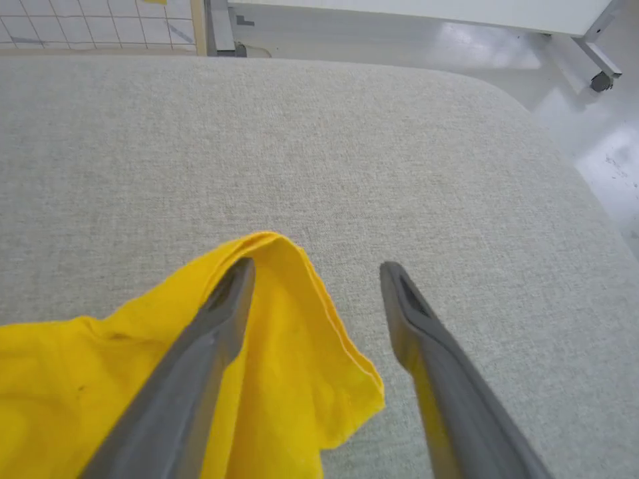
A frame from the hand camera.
1. From the camera, how far is the caster at (600,79) in inches?
39 inches
2. What's the range from the camera to the shirt at (78,386) in inches?
5 inches
3. How far from the camera would you say the spot at pixel (94,106) is in inches?
7 inches
4. how far between the spot at pixel (94,106) and the spot at pixel (634,193)
I need it in inches.
41 inches
5. Is the gap between the camera and the spot at pixel (23,137) smaller than 10 inches? Reply YES or NO.
YES
